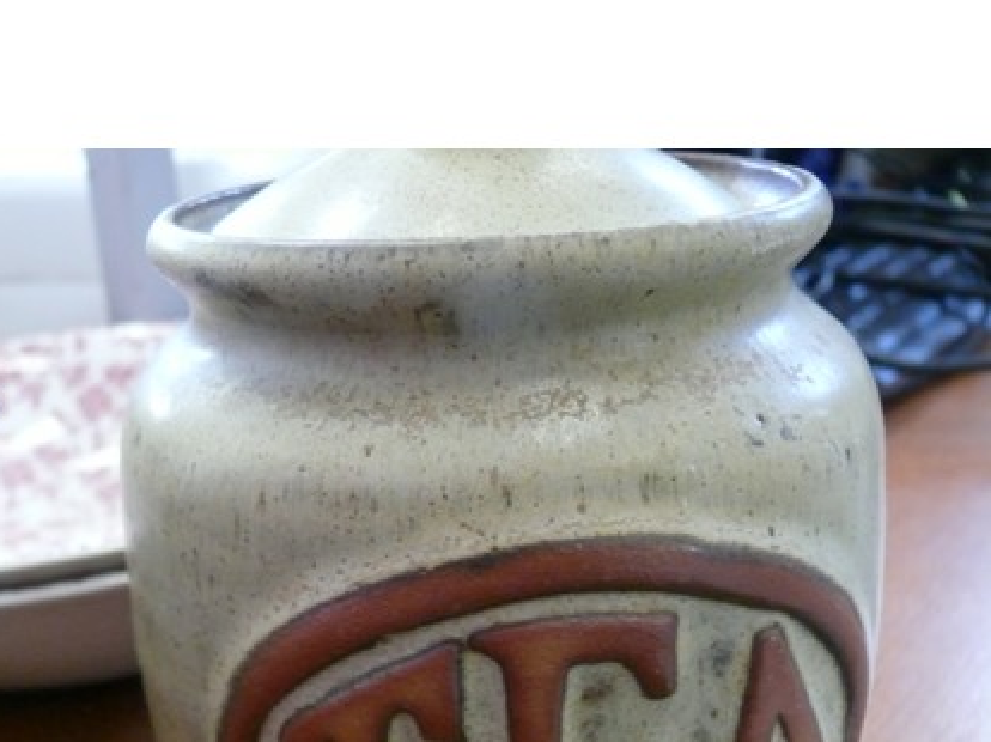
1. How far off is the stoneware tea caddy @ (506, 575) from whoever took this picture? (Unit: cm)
32.1
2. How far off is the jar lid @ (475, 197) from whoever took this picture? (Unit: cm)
33.9
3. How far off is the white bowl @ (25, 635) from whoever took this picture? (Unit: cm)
45.7
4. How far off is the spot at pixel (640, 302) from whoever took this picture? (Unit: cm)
32.2
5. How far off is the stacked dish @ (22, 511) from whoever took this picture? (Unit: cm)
55.6
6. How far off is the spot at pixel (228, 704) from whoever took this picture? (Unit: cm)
34.4
